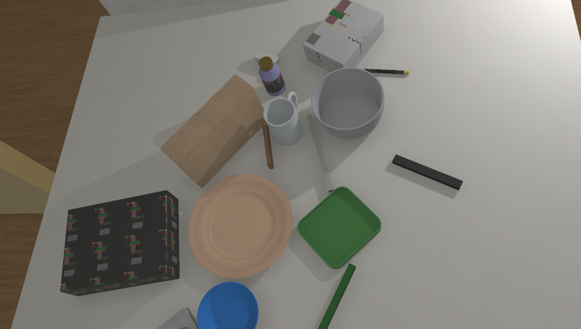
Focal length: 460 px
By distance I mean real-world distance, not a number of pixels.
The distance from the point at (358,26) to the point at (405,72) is 14.9 centimeters.
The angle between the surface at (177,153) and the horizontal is 0°.
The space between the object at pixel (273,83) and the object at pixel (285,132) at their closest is 5.3 centimeters.
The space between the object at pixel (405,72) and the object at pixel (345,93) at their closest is 4.8 centimeters.
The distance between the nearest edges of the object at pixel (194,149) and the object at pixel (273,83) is 4.8 centimeters.
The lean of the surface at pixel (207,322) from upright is 46°.
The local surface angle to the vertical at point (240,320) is 90°.
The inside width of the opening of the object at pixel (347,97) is 14.3 centimeters.
